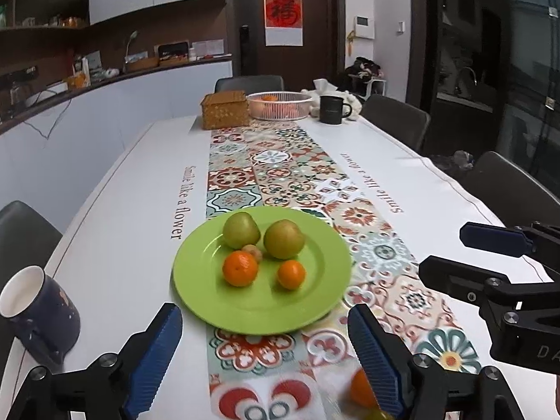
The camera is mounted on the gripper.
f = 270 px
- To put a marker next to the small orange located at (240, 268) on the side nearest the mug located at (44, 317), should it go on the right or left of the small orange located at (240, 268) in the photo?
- left
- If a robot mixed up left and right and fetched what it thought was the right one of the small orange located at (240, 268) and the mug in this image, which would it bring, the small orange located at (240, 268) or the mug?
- the mug
